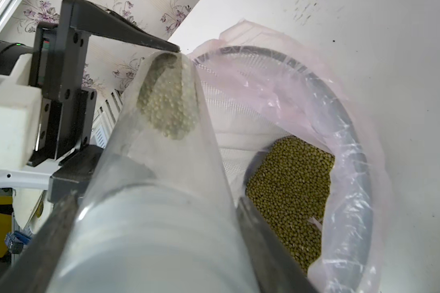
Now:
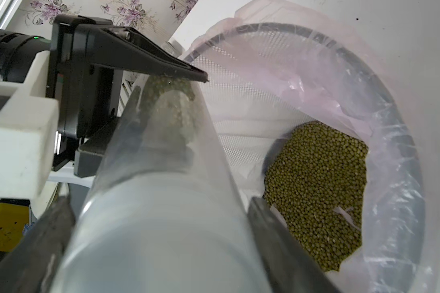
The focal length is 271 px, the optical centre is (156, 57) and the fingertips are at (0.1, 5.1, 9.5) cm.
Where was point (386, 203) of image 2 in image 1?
[342, 212]
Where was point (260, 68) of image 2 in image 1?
[242, 86]
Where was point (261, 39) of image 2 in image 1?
[242, 60]
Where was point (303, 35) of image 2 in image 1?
[279, 59]
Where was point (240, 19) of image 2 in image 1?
[224, 41]
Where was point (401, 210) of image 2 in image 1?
[353, 218]
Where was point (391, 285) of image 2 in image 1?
[342, 283]
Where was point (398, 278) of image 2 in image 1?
[349, 277]
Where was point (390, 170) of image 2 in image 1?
[347, 183]
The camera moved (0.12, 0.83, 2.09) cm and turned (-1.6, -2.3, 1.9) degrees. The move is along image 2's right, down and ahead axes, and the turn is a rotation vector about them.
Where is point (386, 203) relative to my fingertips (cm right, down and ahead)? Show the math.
Same point in image 1: (342, 212)
Lens distortion: small
Corrected for the turn = (342, 212) rotated by (1.6, 2.3, -1.9) degrees = (360, 200)
Shift in x = 360 - 386 = -26 px
Pixels from centre = 360 - 156 = 204 px
Depth = (focal length * move right - pixels from centre * move ahead) / shift = (271 * 0.12 - 204 * 2.09) / (-26) = (32.52 - 426.36) / (-26) = -393.84 / (-26) = 15.1 cm
Right of the camera ~ 12.8 cm
Down from the camera ~ 7.5 cm
Offset = (right, down, depth) - fingertips = (12.8, 7.5, 15.1) - (0.1, 5.1, 9.5) = (12.7, 2.4, 5.6) cm
Is that point where the fingertips would close? no
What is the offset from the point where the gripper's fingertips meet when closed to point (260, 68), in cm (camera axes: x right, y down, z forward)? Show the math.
Same point in image 1: (242, 86)
Lens distortion: small
Corrected for the turn = (242, 86) rotated by (1.6, 2.3, -1.9) degrees = (255, 76)
Shift in y = 76 - 68 = 8 px, too small to triangulate
Depth by eye ~ 28.8 cm
Right of the camera = (x - centre x) * depth / focal length = (260 - 156) * 28.8 / 271 = 11.1 cm
Down from the camera = (y - centre y) * depth / focal length = (68 - 57) * 28.8 / 271 = 1.2 cm
Offset = (right, down, depth) - fingertips = (11.1, 1.2, 28.8) - (0.1, 5.1, 9.5) = (11.0, -3.9, 19.3) cm
Is that point where the fingertips would close? no
